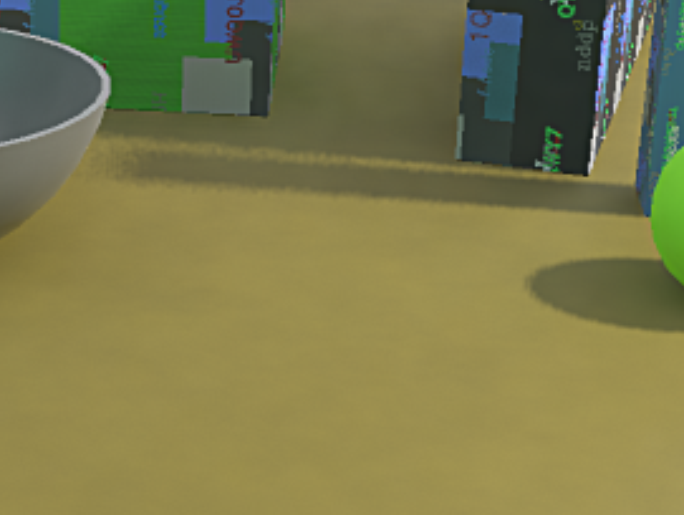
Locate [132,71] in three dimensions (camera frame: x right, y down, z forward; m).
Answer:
(-0.097, -0.086, 0.854)

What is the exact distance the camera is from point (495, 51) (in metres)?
0.795

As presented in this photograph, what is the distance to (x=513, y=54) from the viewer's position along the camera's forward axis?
794 millimetres

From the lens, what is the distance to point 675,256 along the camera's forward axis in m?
0.664

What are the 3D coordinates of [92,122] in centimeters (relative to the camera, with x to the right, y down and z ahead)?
(-8.9, -4.8, 65.6)

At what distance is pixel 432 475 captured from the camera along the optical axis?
1.791 ft

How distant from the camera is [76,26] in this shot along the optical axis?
84.7 cm

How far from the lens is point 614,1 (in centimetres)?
81.3

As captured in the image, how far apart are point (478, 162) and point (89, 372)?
271 mm

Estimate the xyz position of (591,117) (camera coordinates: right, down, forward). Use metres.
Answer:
(0.105, -0.059, 0.795)

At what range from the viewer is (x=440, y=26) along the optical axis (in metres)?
1.035

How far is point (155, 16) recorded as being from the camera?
2.770ft

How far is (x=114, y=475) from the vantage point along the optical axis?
0.534 meters
